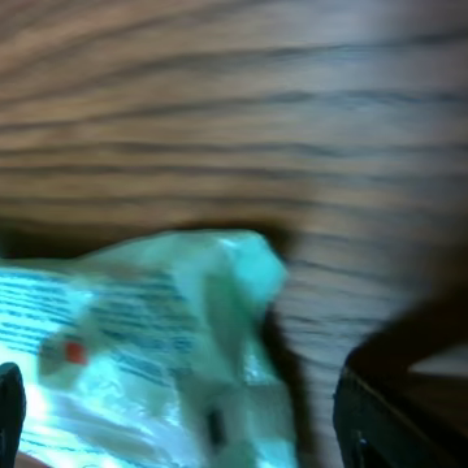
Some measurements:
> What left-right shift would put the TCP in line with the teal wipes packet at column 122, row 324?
left by 1.2 centimetres
